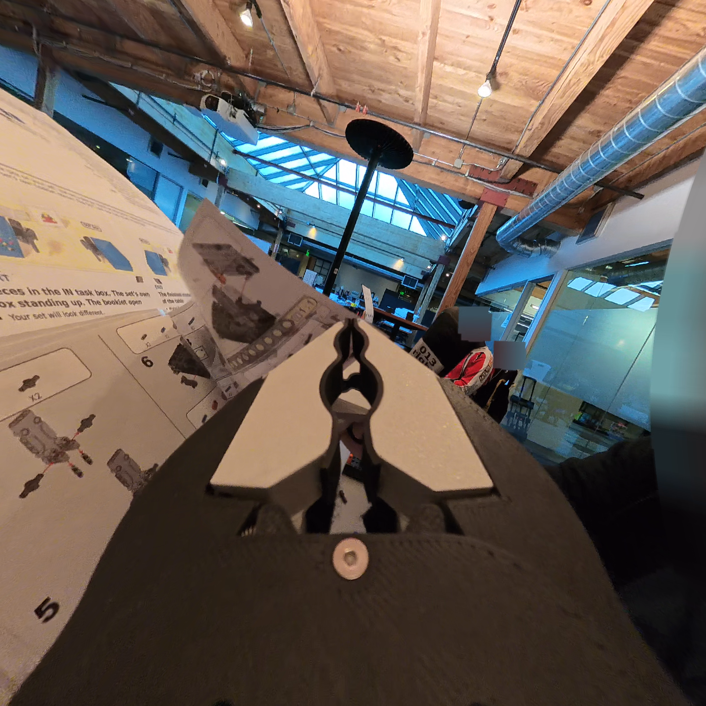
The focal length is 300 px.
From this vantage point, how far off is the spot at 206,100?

Roughly 146 inches.

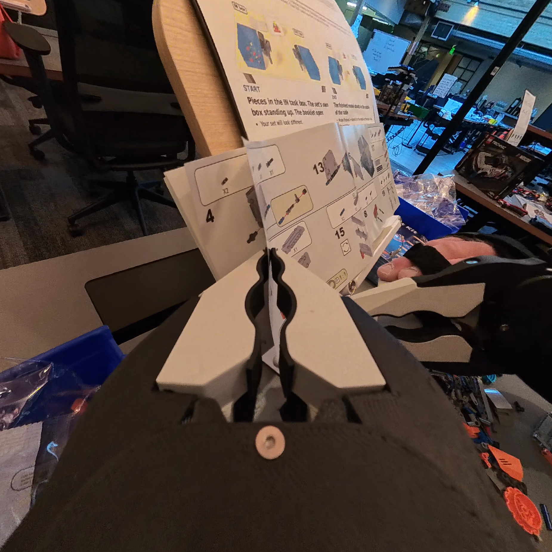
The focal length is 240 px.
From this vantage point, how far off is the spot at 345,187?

Roughly 8 inches.

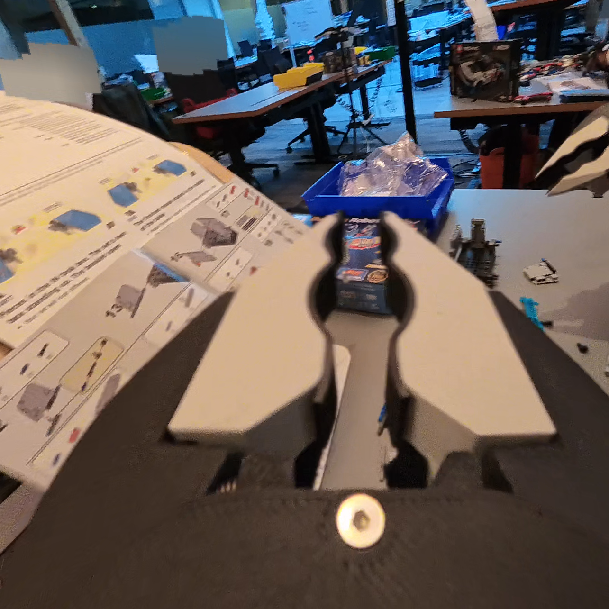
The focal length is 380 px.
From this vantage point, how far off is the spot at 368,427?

Roughly 18 inches.

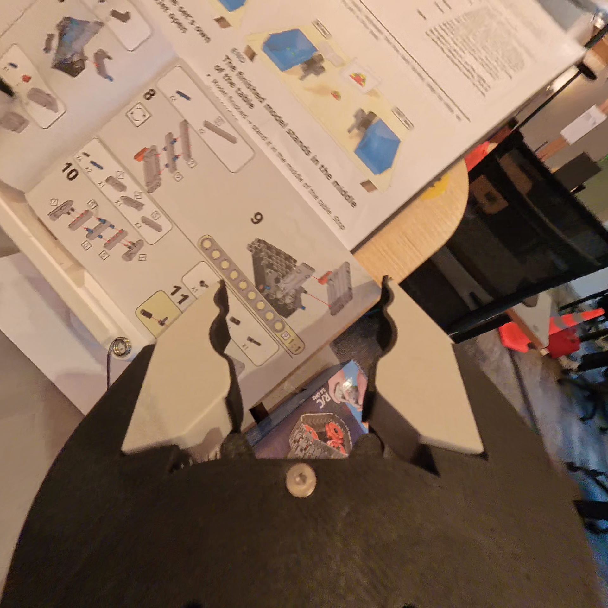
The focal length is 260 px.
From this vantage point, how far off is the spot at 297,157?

Roughly 6 inches.

